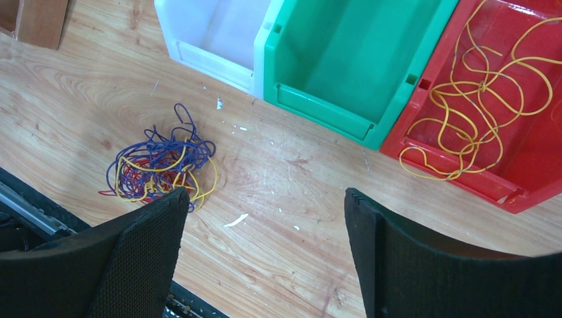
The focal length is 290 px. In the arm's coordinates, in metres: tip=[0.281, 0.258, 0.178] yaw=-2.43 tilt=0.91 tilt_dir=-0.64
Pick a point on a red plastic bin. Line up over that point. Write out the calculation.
Red plastic bin: at (519, 183)
Where the gripper would land: (313, 178)
Gap right in the image ~ 0.172 m
Gap up in the image ~ 0.001 m
Image right, in the arm's axes = (cos(yaw), sin(yaw)) = (cos(-2.43), sin(-2.43)) = (-0.757, -0.653)
Image up, in the arm's axes = (-sin(yaw), cos(yaw)) = (0.653, -0.757)
Move = gap right * image right + gap up * image up = 0.172 * (-0.757, -0.653) + 0.001 * (0.653, -0.757) = (-0.130, -0.113) m
Goal = tip + move = (0.281, 0.258) + (-0.130, -0.113) = (0.151, 0.145) m
Distance to move = sqrt((-0.130)**2 + (-0.113)**2) = 0.172 m
Already lined up (within 0.02 m)? 0.172 >= 0.02, so no
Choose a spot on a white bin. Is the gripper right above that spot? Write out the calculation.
White bin: at (215, 30)
Where the gripper would land: (313, 178)
Gap right in the image ~ -0.114 m
Gap up in the image ~ 0.171 m
Image right, in the arm's axes = (cos(yaw), sin(yaw)) = (cos(-2.43), sin(-2.43)) = (-0.757, -0.653)
Image up, in the arm's axes = (-sin(yaw), cos(yaw)) = (0.653, -0.757)
Move = gap right * image right + gap up * image up = -0.114 * (-0.757, -0.653) + 0.171 * (0.653, -0.757) = (0.198, -0.055) m
Goal = tip + move = (0.281, 0.258) + (0.198, -0.055) = (0.479, 0.203) m
Distance to move = sqrt(0.198**2 + (-0.055)**2) = 0.205 m
Lined up (within 0.02 m)? 0.205 >= 0.02, so no
